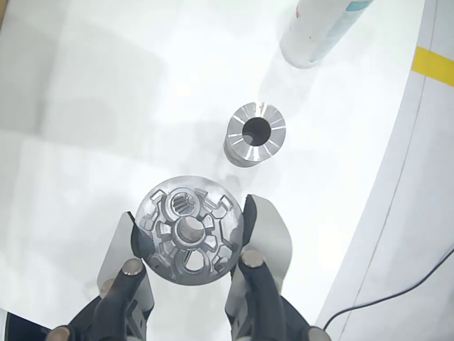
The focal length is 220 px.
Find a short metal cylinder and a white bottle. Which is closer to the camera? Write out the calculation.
Short metal cylinder: pixel (255, 134), depth ≈ 14.3 cm
White bottle: pixel (334, 12), depth ≈ 11.0 cm
Depths: 11.0 < 14.3
Closer to the camera: white bottle
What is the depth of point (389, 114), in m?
0.169
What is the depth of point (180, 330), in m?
0.207
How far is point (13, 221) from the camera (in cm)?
21.8
